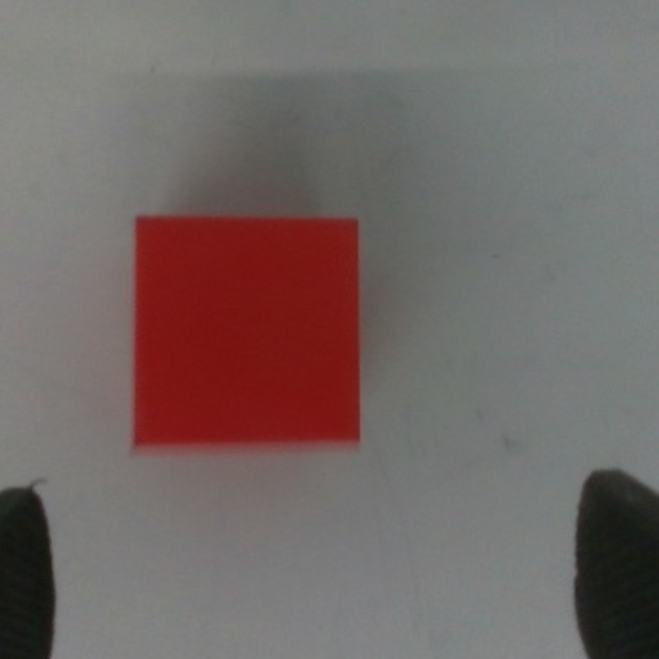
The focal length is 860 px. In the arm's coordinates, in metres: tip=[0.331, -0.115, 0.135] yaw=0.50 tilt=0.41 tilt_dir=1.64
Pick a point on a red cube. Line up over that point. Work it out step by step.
Red cube: pixel (244, 343)
Going straight down, the gripper lands at: (226, 440)
Error right in the picture ≈ 0.001 m
Error up in the picture ≈ 0.028 m
Picture right, in the arm's axes = (cos(yaw), sin(yaw)) = (cos(0.50), sin(0.50)) = (0.878, 0.479)
Picture up, in the arm's axes = (-sin(yaw), cos(yaw)) = (-0.479, 0.878)
Move = error right × picture right + error up × picture up = 0.001 × (0.878, 0.479) + 0.028 × (-0.479, 0.878) = (-0.013, 0.025) m
Goal = tip + move = (0.331, -0.115) + (-0.013, 0.025) = (0.318, -0.090) m
Length of the move = √((-0.013)² + 0.025²) = 0.028 m
Lined up before moving (within 0.02 m)? 0.028 ≥ 0.02, so no
